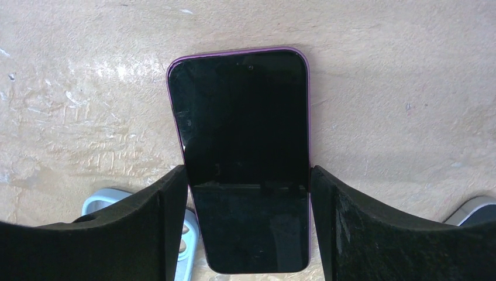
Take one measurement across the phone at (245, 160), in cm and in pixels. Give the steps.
Actual span ≈ 6.9 cm
Edge pixels: (185, 162), (309, 159)
Span in the image = √((309 − 185)² + (162 − 159)²) = 124 px
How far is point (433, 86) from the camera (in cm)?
13.2
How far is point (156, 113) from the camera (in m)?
0.145
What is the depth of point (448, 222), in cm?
15.9
